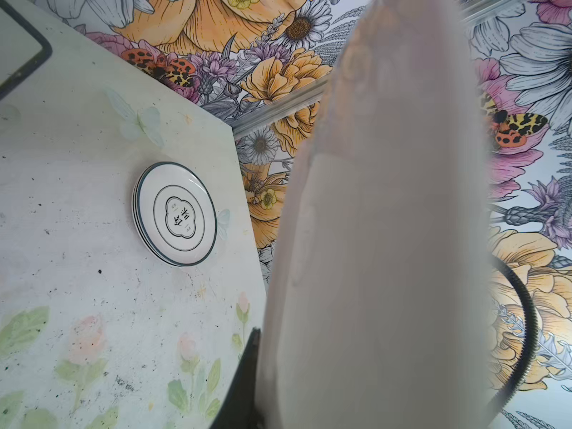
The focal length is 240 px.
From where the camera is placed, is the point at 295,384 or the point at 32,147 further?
the point at 32,147

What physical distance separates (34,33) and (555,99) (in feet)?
3.080

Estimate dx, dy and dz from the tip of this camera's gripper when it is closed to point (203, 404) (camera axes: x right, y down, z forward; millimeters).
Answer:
(-136, 252, 316)

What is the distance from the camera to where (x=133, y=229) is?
0.365 metres

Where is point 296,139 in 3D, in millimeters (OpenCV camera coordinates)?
(30, -219, 740)

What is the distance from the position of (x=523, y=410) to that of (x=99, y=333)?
2.757 ft

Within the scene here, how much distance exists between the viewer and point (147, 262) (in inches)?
14.81

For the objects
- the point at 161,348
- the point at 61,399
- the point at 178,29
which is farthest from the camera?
the point at 178,29

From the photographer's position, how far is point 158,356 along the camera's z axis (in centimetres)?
35.7

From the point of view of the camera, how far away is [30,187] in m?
0.263

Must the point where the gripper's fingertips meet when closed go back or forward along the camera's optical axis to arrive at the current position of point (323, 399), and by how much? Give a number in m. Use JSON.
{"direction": "forward", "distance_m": 0.028}

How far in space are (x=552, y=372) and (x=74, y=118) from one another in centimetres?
99.2

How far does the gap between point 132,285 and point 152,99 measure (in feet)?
1.107

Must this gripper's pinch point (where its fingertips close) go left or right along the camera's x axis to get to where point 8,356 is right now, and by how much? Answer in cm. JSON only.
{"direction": "left", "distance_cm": 25.8}

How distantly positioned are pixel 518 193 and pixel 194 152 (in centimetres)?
73.8

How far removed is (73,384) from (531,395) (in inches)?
33.28

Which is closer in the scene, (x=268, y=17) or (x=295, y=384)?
(x=295, y=384)

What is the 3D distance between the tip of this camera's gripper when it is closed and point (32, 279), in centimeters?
30.6

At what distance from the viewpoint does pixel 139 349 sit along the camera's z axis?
0.335 m

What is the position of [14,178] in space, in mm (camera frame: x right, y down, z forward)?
(-298, -37, 252)

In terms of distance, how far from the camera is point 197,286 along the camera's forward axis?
46.2 cm

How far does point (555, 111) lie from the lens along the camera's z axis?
532 mm

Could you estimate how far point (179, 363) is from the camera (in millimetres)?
387

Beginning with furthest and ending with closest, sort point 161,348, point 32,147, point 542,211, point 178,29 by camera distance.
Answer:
point 542,211 → point 178,29 → point 161,348 → point 32,147

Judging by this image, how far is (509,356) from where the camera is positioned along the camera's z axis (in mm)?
574

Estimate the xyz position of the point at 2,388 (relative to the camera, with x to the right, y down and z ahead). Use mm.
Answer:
(-258, 148, 215)
